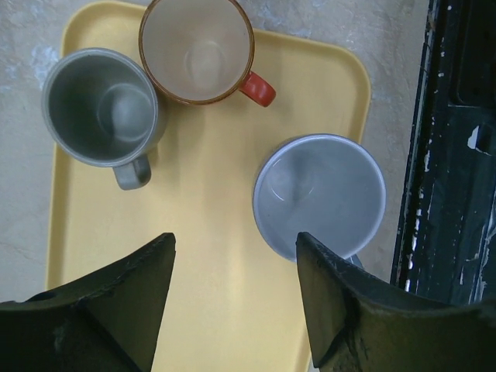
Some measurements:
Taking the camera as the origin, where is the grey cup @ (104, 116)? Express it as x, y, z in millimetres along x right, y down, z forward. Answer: (-106, -51, 214)
